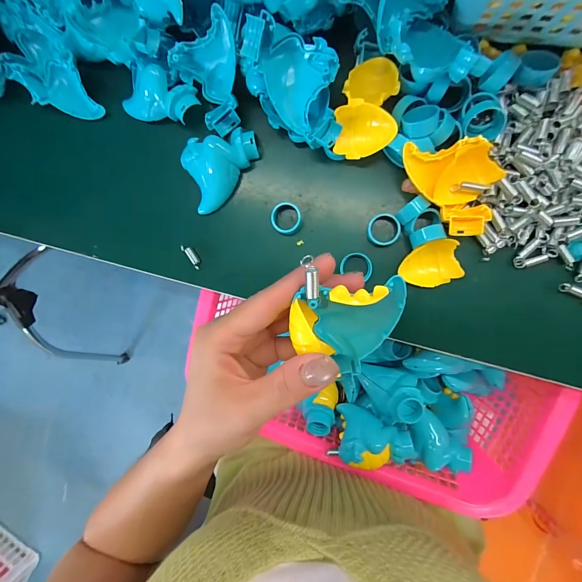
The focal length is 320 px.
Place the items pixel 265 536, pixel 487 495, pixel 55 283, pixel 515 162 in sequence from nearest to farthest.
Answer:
pixel 265 536
pixel 515 162
pixel 487 495
pixel 55 283

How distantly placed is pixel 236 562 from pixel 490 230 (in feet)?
0.884

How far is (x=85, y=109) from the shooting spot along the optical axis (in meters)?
0.293

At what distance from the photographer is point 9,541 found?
1290 millimetres

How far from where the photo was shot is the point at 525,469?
0.946 ft

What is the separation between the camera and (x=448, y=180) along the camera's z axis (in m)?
0.233

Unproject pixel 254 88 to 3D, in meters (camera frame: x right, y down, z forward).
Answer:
(-0.029, -0.160, 0.252)

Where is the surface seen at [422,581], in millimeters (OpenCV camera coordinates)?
(67, 147, 161)

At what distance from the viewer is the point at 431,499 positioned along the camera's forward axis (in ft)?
1.009

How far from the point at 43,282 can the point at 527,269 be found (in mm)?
1378

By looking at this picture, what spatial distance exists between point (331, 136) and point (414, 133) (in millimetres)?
60

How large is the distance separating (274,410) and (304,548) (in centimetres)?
9.0

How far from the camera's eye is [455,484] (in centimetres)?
32.1

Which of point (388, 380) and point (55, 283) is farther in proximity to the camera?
point (55, 283)

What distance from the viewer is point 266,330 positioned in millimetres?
202

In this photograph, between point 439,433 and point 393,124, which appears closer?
point 393,124

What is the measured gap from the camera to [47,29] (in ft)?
0.910

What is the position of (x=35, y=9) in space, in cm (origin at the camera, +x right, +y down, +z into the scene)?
(-21.2, -23.3, 26.4)

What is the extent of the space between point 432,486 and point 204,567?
24.3cm

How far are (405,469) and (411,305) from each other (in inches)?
7.19

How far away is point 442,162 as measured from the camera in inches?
9.01

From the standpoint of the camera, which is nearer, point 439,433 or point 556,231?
point 556,231

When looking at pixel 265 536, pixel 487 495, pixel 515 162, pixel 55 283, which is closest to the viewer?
pixel 265 536
